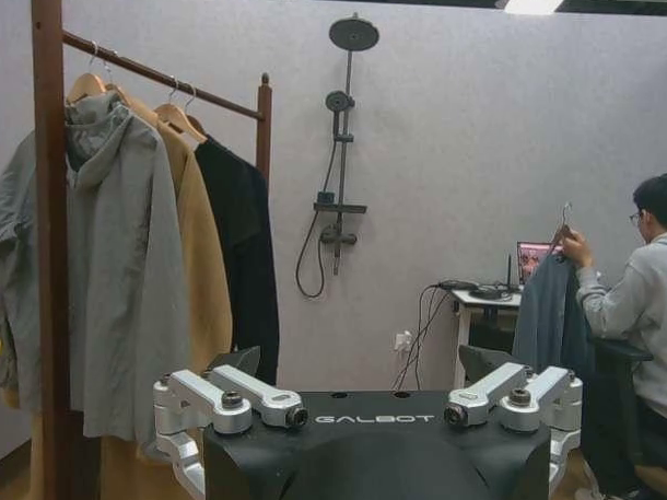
Need depth of the spot at pixel x=371, y=241 from the camera.
Options: 1.47m | 2.29m
=> 2.29m
From the camera's point of view, which is nearer: the spot at pixel x=220, y=317 or the spot at pixel x=545, y=295?
Options: the spot at pixel x=545, y=295 | the spot at pixel x=220, y=317
=> the spot at pixel x=220, y=317
Camera distance of the spot at pixel x=135, y=50?
Options: 10.82m | 6.41m | 2.25m | 3.80m
=> 2.25m
Based on this photo, what's the distance between the spot at pixel x=135, y=399 and the spot at pixel x=371, y=241?
Options: 3.63m | 0.76m | 1.66m
=> 1.66m
Could you tell me how far apart the spot at pixel x=408, y=69 and the spot at pixel x=545, y=295 really are?
Options: 2.12m | 1.34m | 0.85m | 3.36m
=> 1.34m
How much distance separates the camera from the spot at pixel x=135, y=399?
Options: 0.11m | 0.40m | 0.21m | 0.76m
=> 0.76m
At what distance from the camera does the spot at pixel x=326, y=91 appear?
Options: 4.84m | 2.23m
=> 2.23m
Range to the spot at pixel x=408, y=69?
Options: 1.14m | 2.20m
=> 2.20m
